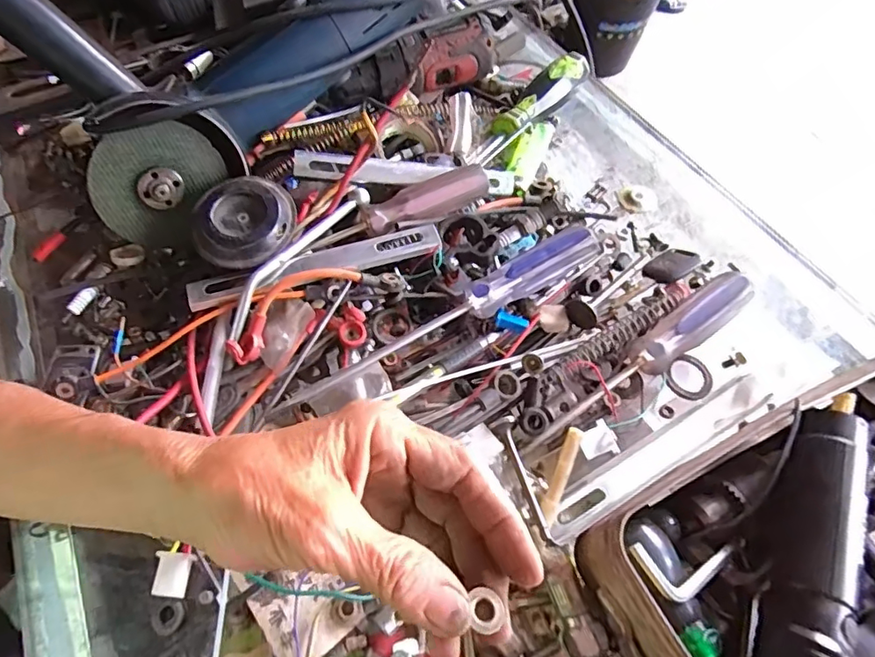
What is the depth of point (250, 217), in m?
0.335
